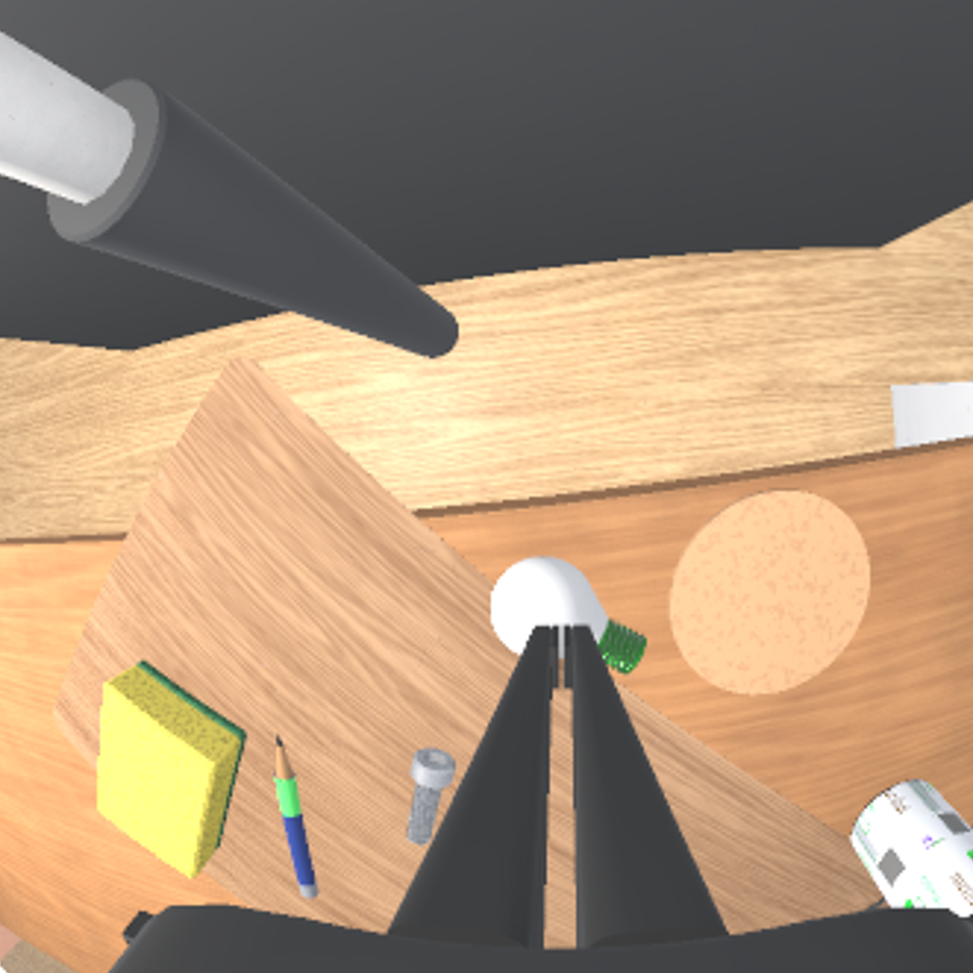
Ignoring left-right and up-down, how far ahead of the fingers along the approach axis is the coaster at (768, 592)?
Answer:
4.9 cm
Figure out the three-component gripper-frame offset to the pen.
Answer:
13.3 cm left / 13.5 cm down / 4.5 cm forward
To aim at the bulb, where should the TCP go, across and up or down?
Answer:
0.1 cm left / 0.6 cm up
